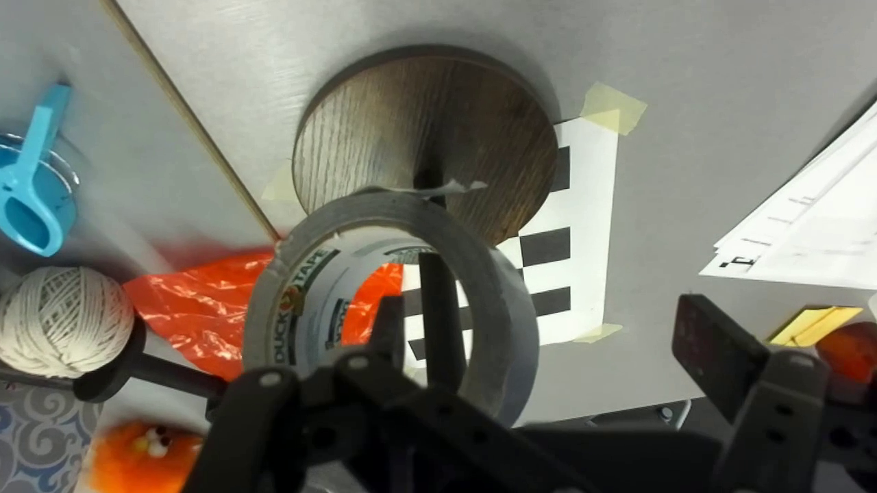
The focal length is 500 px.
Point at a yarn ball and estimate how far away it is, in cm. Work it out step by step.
Location: (66, 322)
Opposite edges: (67, 267), (67, 377)
Size in the image = 377 - 267 = 110 px
Real size ≈ 7.6 cm
Depth = focal length * real size / size in the image = 500 * 7.6 / 110 = 34.5 cm
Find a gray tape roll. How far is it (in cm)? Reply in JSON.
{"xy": [503, 294], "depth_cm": 15.9}
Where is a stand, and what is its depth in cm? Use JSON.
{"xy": [371, 122], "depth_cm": 29.0}
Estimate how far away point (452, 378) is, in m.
0.22
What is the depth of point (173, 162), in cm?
31.0
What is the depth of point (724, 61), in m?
0.29
